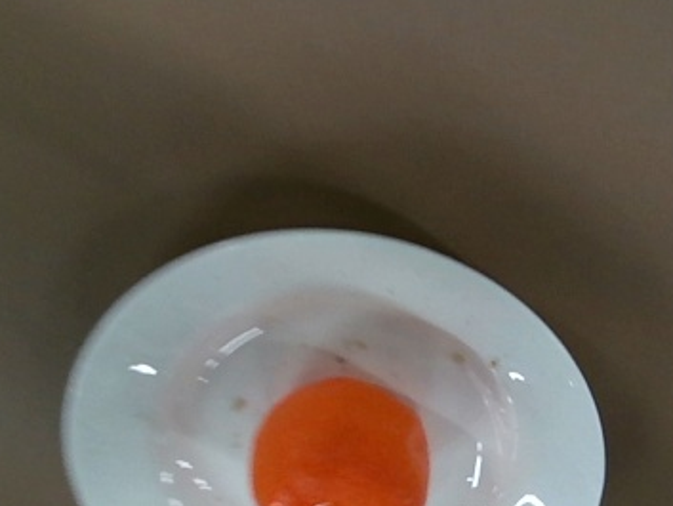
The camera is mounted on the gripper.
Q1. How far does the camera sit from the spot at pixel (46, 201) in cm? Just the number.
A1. 30.4

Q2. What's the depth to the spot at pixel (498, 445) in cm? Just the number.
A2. 30.9

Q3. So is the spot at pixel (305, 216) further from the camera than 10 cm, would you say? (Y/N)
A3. Y.

